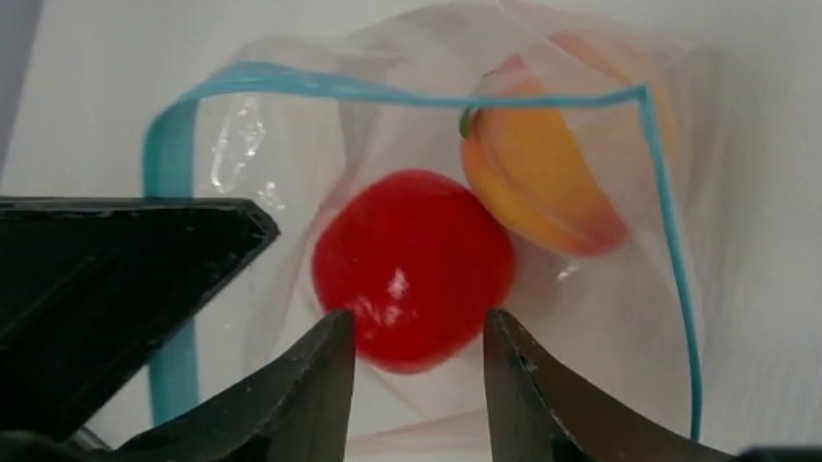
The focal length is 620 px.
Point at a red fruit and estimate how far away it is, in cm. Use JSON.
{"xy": [410, 268], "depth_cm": 23.0}
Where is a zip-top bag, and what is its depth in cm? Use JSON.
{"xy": [266, 113], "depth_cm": 38.8}
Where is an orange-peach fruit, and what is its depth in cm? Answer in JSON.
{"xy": [536, 177], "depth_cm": 22.1}
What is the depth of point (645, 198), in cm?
24.1
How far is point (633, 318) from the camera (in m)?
0.246
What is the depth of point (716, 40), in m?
0.242
